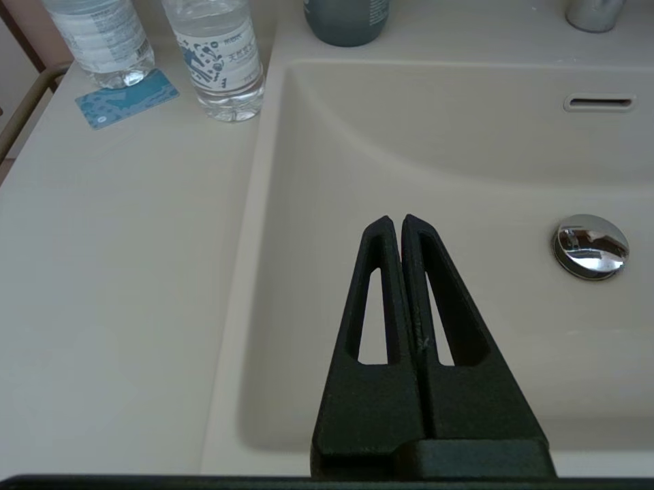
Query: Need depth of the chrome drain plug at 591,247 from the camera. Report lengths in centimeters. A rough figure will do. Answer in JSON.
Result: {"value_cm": 40}
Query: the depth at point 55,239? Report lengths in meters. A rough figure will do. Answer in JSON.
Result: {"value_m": 0.36}
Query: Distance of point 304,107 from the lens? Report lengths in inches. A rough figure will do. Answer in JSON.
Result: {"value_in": 16}
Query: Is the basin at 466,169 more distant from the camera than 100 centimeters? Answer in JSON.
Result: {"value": false}
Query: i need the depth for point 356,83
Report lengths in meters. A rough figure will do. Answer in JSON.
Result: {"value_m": 0.40}
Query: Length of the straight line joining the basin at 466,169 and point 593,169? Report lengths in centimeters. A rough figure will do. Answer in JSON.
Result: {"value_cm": 13}
